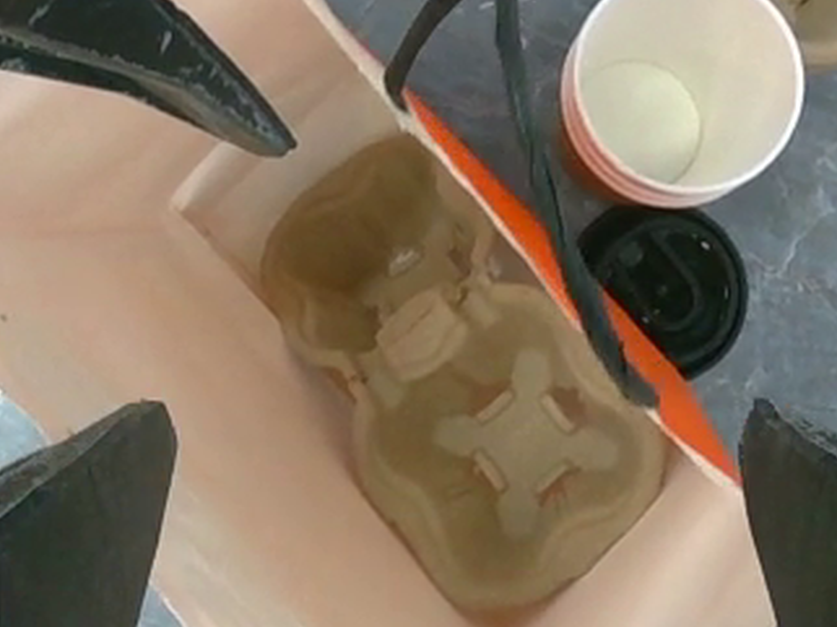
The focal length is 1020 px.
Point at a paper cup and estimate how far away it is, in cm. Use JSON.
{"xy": [684, 63], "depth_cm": 45.3}
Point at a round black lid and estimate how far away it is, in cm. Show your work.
Location: (666, 264)
Endpoints: (616, 208), (733, 337)
Size in pixels = √((733 - 616)² + (337 - 208)²) = 174 px
Real size ≈ 8.2 cm
Distance = focal length · real size / size in pixels = 1020 · 8.2 / 174 = 48.1 cm
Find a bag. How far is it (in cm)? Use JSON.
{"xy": [76, 232], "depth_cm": 32.2}
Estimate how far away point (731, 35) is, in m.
0.413
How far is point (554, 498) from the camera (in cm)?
39.3
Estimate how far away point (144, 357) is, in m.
0.303
